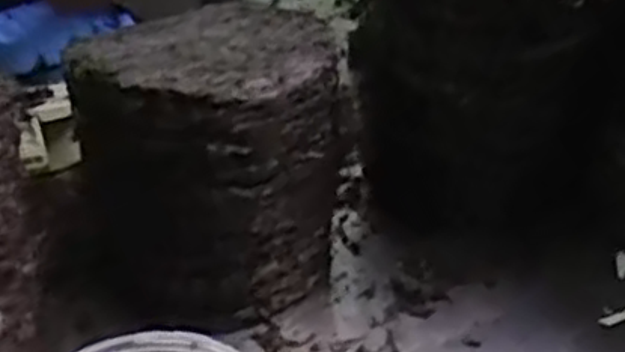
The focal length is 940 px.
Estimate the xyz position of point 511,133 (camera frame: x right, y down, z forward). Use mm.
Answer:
(165, -36, 765)

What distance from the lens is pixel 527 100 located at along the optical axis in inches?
29.37

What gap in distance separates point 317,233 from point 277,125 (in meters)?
0.130

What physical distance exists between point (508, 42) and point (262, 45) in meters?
0.190

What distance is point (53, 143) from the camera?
90.0cm

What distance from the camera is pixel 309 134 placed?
2.406 feet

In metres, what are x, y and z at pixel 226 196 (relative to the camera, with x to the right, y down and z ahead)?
(-0.062, 0.015, 0.700)

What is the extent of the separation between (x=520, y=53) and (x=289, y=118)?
7.36 inches

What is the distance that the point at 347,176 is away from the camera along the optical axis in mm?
961

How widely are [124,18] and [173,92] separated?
647mm

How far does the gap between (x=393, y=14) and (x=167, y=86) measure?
0.208 meters

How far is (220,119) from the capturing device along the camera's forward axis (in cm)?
67.7

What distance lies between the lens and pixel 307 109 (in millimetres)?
722

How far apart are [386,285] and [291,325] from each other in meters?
0.088

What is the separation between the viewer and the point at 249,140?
0.690 meters

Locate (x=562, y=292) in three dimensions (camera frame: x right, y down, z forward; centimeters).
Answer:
(21.5, 10.1, 79.1)

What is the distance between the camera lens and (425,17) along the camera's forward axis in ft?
2.412

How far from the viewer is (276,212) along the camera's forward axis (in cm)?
75.2
